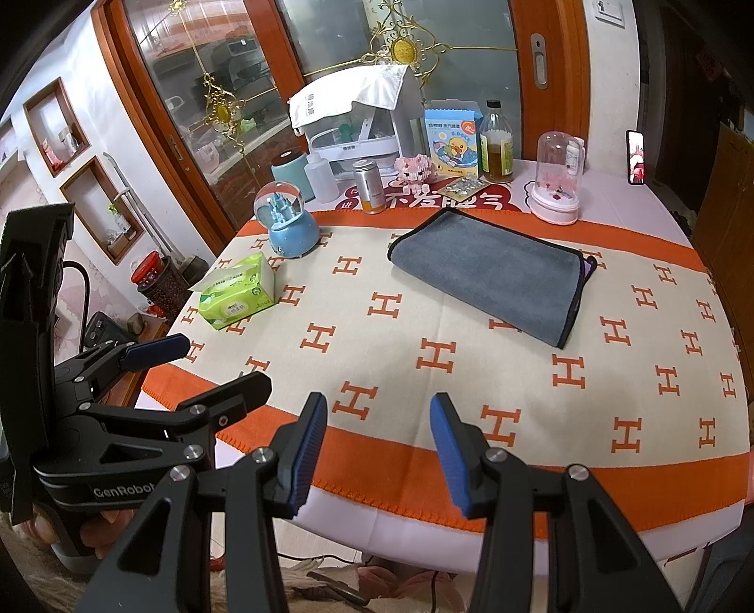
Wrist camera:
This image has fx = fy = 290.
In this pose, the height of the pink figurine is 76 millimeters.
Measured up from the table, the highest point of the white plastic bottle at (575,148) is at 164 millimeters.
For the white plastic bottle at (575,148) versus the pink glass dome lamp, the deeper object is the pink glass dome lamp.
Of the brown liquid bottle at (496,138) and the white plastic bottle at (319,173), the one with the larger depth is the white plastic bottle.
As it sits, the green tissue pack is 74 millimeters tall.
